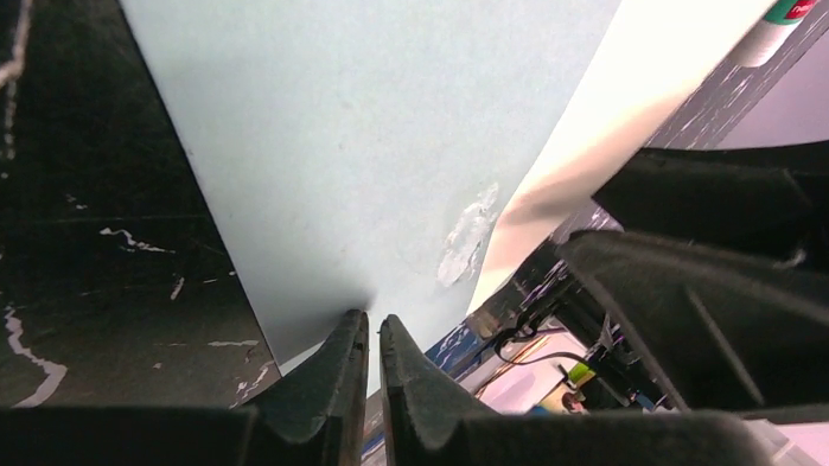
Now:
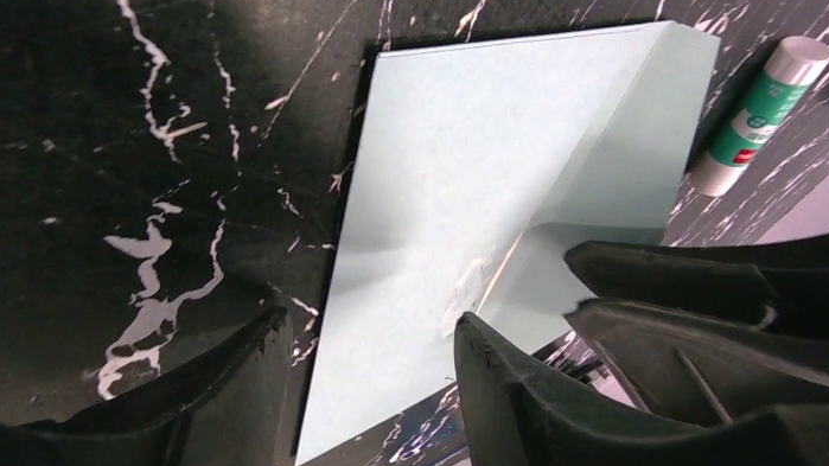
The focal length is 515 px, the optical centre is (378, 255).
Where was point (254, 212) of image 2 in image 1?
[70, 276]
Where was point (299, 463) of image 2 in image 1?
hidden
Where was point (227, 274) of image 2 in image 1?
[71, 362]
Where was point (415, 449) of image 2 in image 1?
hidden
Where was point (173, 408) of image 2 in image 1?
on the gripper
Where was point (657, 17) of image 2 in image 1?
out of view
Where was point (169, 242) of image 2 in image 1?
out of view
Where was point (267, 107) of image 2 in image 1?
out of view
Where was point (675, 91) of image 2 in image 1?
out of view
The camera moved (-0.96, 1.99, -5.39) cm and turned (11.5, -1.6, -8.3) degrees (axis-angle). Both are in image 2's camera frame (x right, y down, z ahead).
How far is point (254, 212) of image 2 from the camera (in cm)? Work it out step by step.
In image 1: (70, 276)
Lens distortion: small
Without the rotation = (70, 276) rotated by (-11.5, 1.6, 8.3) degrees = (76, 336)
Disparity in x = 76 - 254 = -178 px
Pixels from centre = 76 - 378 = -302 px
Depth = (focal length * move right - pixels from centre * move ahead) / disparity = (515 * (-0.96) - (-302) * (-5.39)) / (-178) = (-494.4 - 1627.78) / (-178) = -2122.18 / (-178) = 11.9 cm
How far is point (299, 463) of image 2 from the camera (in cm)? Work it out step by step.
In image 1: hidden, so can't triangulate
Depth: about 26.1 cm
